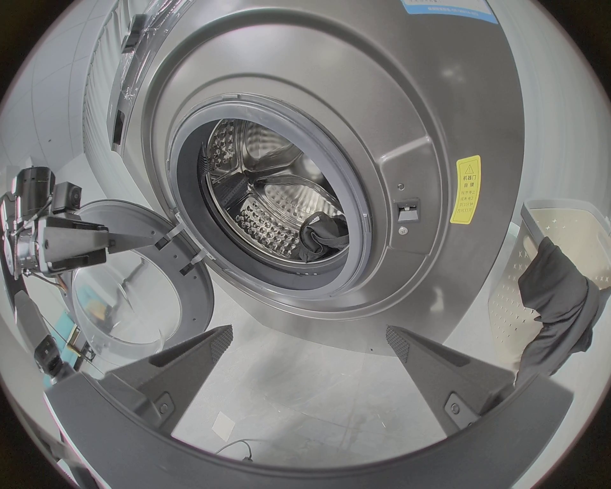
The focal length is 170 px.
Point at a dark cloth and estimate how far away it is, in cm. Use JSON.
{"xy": [323, 233], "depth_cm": 30.0}
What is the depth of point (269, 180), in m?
0.515
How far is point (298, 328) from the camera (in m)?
0.454
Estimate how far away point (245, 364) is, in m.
0.526
